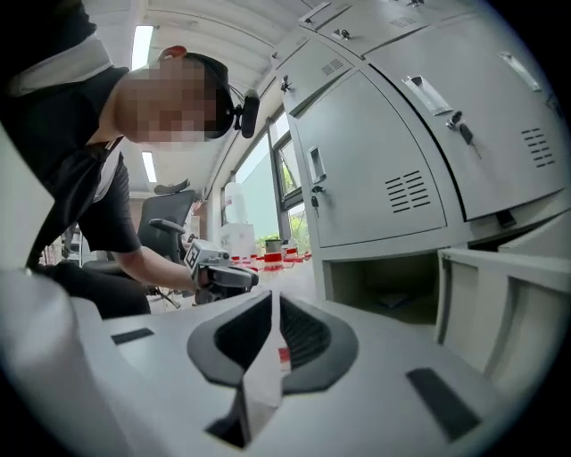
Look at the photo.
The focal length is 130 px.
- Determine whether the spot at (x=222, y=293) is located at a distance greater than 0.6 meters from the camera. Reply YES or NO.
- NO
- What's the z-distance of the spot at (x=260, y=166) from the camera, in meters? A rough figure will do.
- Close to 2.21 meters.
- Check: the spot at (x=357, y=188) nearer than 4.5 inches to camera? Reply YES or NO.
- NO
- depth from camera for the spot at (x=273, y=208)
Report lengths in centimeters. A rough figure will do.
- Close to 187 centimeters.
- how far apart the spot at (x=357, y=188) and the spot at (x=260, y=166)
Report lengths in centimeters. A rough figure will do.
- That's roughly 225 centimeters.
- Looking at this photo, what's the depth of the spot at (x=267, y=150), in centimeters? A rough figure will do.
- Its depth is about 204 centimeters.
